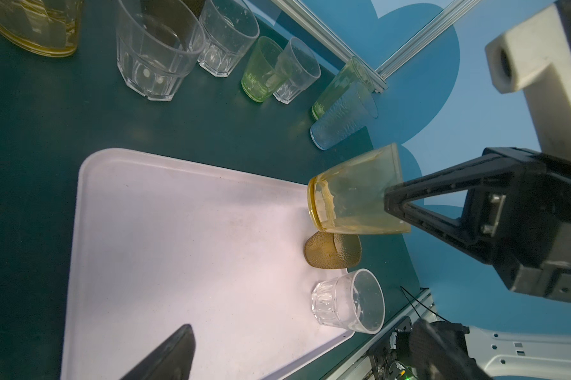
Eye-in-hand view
gap fingertips the tray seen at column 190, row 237 (cm): 21.0
